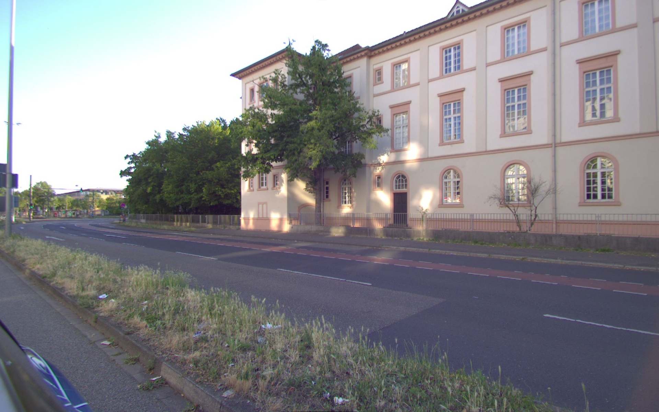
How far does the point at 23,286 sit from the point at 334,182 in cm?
2111

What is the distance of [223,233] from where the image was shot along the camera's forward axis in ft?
86.6

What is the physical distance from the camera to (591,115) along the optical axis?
16.6 meters

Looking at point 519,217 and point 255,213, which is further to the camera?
point 255,213

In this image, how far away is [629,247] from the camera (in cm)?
1219

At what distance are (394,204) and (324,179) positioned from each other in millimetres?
6395

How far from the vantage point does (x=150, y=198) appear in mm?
37096

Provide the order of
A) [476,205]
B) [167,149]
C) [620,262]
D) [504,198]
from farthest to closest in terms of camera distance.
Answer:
[167,149] > [476,205] > [504,198] > [620,262]

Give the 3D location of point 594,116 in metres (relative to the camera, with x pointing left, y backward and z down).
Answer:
(-13.02, -16.47, -4.15)

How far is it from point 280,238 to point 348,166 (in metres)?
6.22

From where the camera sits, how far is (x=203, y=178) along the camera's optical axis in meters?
32.8

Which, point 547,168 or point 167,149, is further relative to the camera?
point 167,149

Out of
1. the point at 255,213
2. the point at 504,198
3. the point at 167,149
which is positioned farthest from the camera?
the point at 167,149

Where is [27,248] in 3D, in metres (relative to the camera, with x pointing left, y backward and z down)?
(9.85, -11.38, 1.42)

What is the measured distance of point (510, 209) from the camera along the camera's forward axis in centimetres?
1858

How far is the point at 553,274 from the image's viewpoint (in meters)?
8.70

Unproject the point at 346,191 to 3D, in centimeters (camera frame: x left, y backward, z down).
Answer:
(-167, -2605, -103)

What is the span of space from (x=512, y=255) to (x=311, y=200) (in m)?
16.5

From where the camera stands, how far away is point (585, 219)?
53.7 ft

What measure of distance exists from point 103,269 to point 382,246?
11.2 metres

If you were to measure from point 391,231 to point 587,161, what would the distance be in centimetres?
989

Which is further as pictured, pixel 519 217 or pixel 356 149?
pixel 356 149

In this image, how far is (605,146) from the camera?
15.9 m
